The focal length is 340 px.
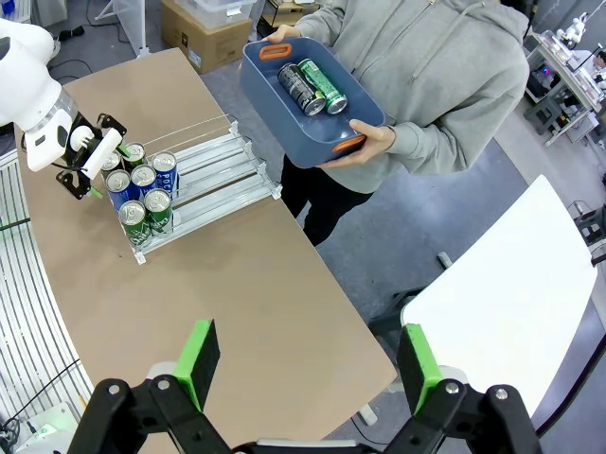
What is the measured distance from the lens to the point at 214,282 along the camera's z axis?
71.8 cm

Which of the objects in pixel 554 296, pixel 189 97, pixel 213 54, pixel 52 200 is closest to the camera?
pixel 52 200

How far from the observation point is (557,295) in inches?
40.78

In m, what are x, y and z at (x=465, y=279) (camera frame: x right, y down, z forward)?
(0.484, 0.130, 0.922)

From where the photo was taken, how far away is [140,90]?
0.866 metres

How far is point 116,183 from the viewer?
594 millimetres

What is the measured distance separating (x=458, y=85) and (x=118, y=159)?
0.696 m

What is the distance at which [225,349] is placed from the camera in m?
0.669

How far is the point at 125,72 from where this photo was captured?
0.879 meters

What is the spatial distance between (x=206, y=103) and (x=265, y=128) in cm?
118.1

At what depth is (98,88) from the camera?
0.829 m

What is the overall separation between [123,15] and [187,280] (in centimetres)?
231.7

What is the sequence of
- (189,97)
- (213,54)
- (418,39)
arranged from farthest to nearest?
(213,54)
(189,97)
(418,39)

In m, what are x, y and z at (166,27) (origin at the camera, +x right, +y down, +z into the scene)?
(-0.969, -1.490, 1.985)

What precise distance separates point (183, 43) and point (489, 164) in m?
2.632

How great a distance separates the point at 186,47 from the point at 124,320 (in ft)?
6.702

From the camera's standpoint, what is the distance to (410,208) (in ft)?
7.017

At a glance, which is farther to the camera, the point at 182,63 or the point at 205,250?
the point at 182,63

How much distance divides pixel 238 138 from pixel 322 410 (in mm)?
704

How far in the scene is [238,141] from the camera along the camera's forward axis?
2.862 ft

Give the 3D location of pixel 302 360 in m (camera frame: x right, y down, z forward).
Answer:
(0.002, 0.271, 0.703)

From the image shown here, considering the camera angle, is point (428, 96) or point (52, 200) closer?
point (428, 96)

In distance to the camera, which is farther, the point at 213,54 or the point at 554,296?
the point at 213,54
